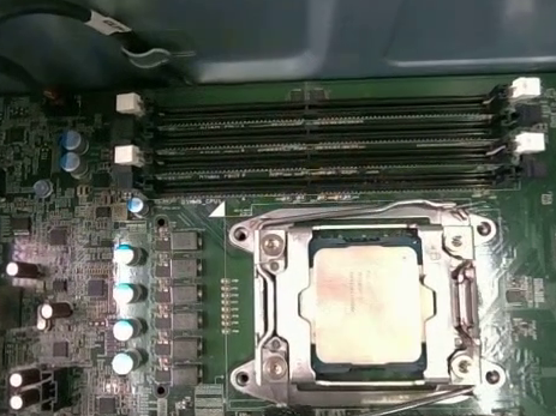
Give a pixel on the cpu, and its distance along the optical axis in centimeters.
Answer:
(372, 307), 17.4 centimeters

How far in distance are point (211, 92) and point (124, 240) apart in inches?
2.75

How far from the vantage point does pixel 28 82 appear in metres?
0.174

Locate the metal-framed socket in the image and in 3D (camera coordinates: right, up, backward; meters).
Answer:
[270, 312], at (-0.003, -0.039, -0.177)

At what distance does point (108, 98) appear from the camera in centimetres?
19.9

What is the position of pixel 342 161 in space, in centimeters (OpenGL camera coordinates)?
(2.5, 1.8, -18.9)

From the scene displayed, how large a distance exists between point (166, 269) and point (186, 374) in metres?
0.041

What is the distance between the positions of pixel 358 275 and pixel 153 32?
0.113 meters

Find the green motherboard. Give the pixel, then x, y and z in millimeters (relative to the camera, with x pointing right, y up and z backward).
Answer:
(58, 144), at (-91, 26, -196)

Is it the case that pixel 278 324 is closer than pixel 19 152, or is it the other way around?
pixel 278 324

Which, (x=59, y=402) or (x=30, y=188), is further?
(x=30, y=188)

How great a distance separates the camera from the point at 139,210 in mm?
182

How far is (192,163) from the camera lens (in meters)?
0.191

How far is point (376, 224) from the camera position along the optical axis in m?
0.183

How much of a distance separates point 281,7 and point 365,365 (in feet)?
0.415

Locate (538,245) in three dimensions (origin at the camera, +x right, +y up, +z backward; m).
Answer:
(0.100, -0.014, -0.185)

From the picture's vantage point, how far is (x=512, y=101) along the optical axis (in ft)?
0.601

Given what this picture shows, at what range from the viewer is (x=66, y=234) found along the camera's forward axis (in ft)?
0.622

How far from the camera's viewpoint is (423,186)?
0.616 ft
